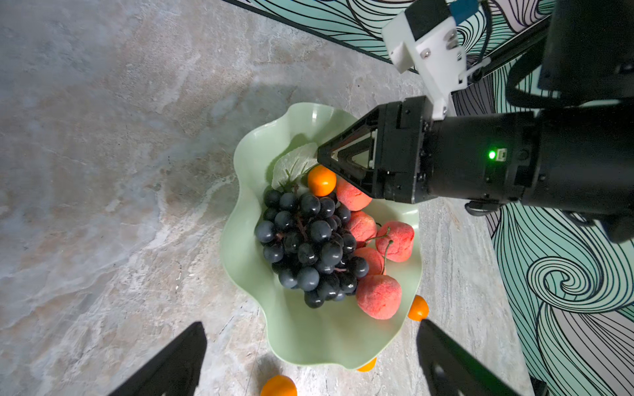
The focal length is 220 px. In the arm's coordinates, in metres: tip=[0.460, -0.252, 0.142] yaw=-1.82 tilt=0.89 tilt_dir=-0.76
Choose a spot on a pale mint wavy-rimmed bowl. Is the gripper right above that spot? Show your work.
Pale mint wavy-rimmed bowl: pixel (240, 240)
Spot straight below the gripper: (259, 310)
Gap right in the image ≈ -0.011 m
Gap up in the image ≈ 0.045 m
Image right, in the arm's axes = (cos(yaw), sin(yaw)) = (cos(-1.82), sin(-1.82)) = (-0.247, -0.969)
Image up, in the arm's axes = (-sin(yaw), cos(yaw)) = (0.969, -0.247)
Move = gap right · image right + gap up · image up = -0.011 · (-0.247, -0.969) + 0.045 · (0.969, -0.247) = (0.046, 0.000) m
New position = tip + move = (0.460, -0.252) + (0.046, 0.000) = (0.506, -0.252) m
Length of the move = √(0.046² + 0.000²) = 0.046 m
Lined up (within 0.02 m)? 0.046 ≥ 0.02, so no
